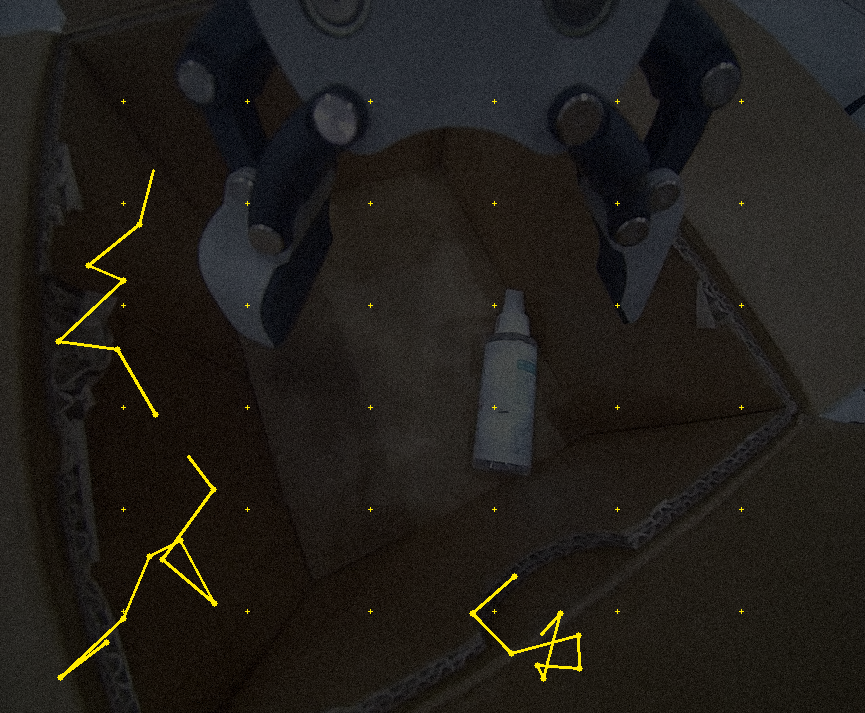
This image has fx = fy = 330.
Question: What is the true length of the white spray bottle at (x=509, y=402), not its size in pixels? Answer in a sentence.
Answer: The longest side of the white spray bottle at (x=509, y=402) is approximately 0.141 m.

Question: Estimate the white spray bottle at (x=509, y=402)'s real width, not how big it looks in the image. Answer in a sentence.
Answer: A grasp on the white spray bottle at (x=509, y=402) requires a jaw opening of about 0.039 m.

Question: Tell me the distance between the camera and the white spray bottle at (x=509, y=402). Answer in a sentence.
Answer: In camera coordinates, the white spray bottle at (x=509, y=402) has a depth of 0.225 m.

